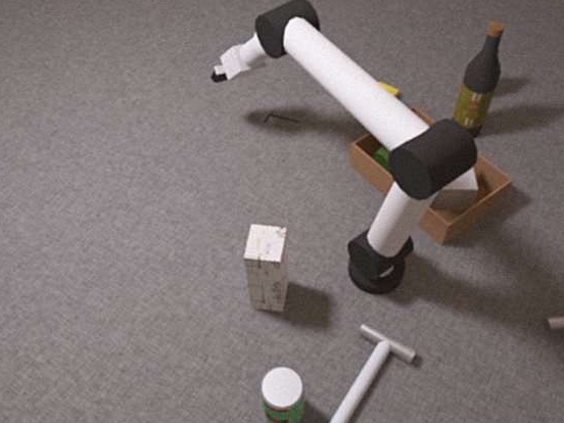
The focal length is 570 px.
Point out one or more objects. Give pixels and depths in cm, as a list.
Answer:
- hammer (361, 385): 103.9 cm
- bottle (479, 83): 129.5 cm
- can (282, 396): 94.5 cm
- box (267, 267): 103.2 cm

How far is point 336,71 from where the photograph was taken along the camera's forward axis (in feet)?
3.215

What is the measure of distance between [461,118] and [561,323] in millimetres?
535

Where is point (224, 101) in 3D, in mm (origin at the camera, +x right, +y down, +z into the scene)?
(-155, -295, 1545)

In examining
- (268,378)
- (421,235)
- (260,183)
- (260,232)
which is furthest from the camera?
(260,183)

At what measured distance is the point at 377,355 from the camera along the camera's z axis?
1074 millimetres

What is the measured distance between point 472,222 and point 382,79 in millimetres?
515

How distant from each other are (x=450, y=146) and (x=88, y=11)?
1.419 m

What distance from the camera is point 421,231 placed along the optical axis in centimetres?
127.2

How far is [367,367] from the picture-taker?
41.80 inches

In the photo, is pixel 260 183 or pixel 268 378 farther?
pixel 260 183

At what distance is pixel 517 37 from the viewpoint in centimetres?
167.5

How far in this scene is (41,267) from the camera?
4.073 feet

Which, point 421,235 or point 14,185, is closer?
point 421,235

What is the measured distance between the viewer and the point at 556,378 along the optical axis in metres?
1.064

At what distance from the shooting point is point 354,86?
0.948 metres

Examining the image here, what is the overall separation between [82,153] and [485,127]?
1021 millimetres

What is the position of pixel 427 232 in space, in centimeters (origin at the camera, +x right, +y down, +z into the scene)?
(31.9, 4.6, 126.4)
